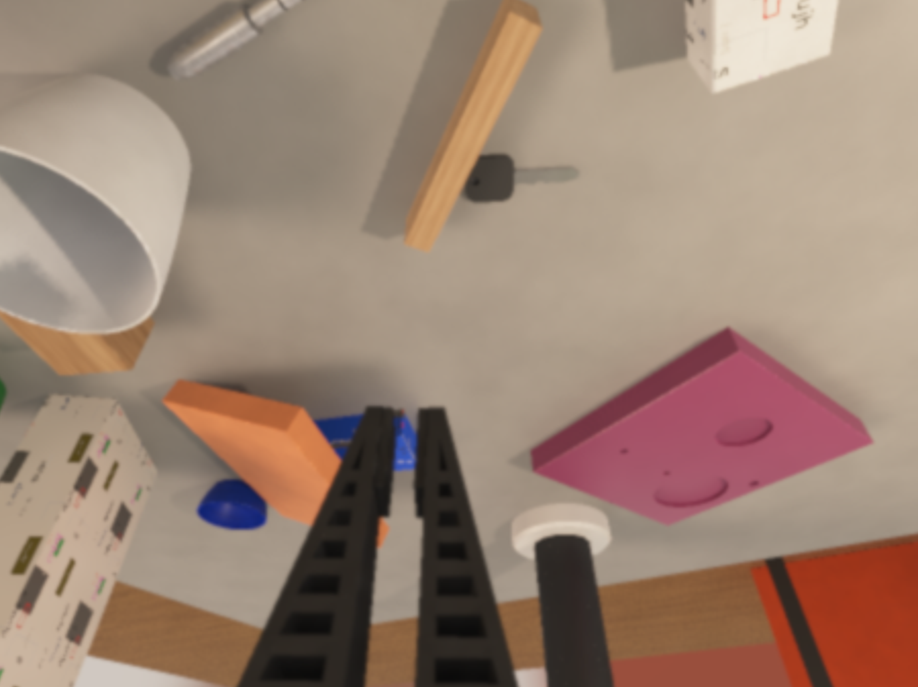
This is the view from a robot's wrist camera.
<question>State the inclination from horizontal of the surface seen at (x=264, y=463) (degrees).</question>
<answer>22</answer>
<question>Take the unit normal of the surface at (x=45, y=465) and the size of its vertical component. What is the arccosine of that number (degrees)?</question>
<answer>90</answer>
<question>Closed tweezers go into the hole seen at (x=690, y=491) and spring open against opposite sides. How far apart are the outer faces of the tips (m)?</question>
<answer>0.055</answer>
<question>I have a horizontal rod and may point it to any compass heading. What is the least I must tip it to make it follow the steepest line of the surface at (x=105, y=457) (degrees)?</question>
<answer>90</answer>
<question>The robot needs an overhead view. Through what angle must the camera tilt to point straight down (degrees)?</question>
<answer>47</answer>
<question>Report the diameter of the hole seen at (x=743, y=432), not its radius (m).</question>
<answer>0.035</answer>
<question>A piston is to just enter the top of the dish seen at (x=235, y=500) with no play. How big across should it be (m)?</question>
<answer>0.054</answer>
